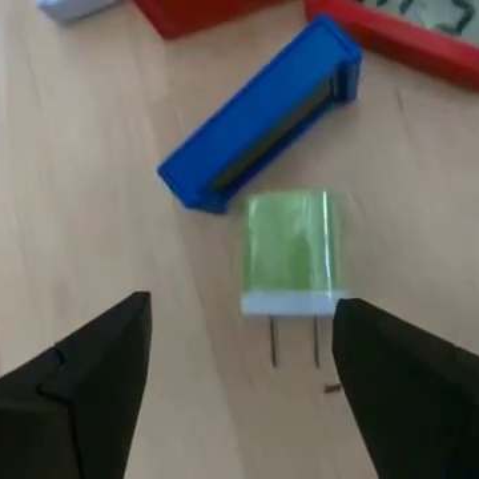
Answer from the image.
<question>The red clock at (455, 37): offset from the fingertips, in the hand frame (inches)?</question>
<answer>right: 2.5; up: 2.6; forward: 1.8</answer>
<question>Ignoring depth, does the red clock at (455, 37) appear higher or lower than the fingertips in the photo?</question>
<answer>higher</answer>
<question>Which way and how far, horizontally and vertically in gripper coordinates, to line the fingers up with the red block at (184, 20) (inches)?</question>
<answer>left: 0.7; up: 2.9</answer>
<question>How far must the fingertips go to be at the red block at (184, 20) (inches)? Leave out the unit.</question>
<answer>4.2</answer>
